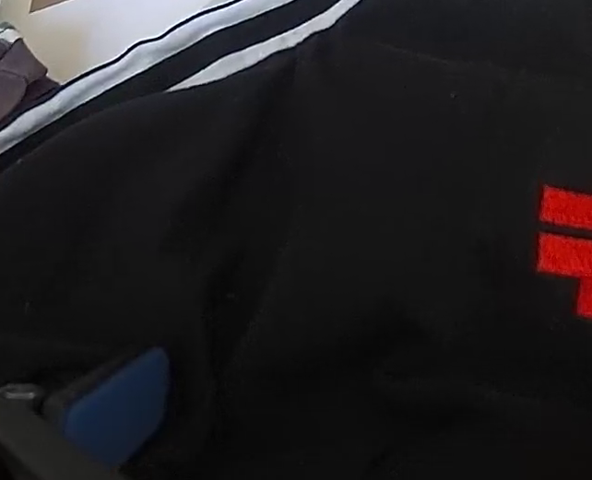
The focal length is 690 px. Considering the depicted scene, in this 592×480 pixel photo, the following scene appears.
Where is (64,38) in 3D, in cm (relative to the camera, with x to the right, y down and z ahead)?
(-10.0, -8.2, 27.0)

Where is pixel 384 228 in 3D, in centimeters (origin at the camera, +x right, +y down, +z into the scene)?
(2.1, -0.3, 16.7)

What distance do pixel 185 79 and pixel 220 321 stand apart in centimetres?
8.5

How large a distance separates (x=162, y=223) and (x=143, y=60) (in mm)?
79

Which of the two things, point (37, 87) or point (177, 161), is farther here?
point (37, 87)

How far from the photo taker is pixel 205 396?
15.5 centimetres

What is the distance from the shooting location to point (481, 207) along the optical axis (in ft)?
0.537

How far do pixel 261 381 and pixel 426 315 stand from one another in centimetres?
4.1

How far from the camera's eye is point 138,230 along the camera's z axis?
0.168m

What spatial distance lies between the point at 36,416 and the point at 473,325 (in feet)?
0.327

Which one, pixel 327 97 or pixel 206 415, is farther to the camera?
pixel 327 97

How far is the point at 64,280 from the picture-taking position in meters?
0.164

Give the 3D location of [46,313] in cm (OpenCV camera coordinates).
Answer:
(-6.2, 1.9, 16.2)

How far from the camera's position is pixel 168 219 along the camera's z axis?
0.168 meters

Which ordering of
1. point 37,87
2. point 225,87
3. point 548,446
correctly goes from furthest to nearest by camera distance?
1. point 37,87
2. point 225,87
3. point 548,446

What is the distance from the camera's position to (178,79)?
21.2 cm

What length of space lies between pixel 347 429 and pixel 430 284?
1.54 inches

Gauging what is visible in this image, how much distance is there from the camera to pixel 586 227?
15.6 centimetres

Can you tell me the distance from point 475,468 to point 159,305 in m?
0.081

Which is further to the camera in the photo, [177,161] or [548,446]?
[177,161]

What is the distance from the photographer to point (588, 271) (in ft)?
0.497

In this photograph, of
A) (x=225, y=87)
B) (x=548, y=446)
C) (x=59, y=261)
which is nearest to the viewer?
(x=548, y=446)

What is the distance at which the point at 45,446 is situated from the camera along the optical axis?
3.25 inches
